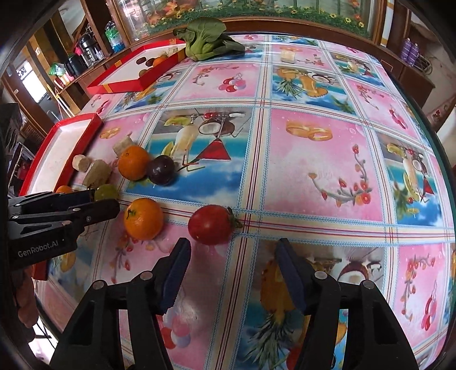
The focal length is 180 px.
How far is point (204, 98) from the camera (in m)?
0.213
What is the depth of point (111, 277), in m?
0.127
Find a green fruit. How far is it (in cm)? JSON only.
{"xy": [107, 191], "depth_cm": 14.5}
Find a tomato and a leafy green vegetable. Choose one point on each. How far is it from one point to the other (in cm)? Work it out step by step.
Tomato: at (213, 224), depth ≈ 11.4 cm
Leafy green vegetable: at (213, 45), depth ≈ 25.6 cm
Difference in the image plane ≈ 32.5 cm
Depth difference = 25.6 − 11.4 = 14.2 cm
Straight-line distance = √(difference in the image plane² + depth difference²) = √(32.5² + 14.2²) = 35.5 cm
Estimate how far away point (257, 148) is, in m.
0.166
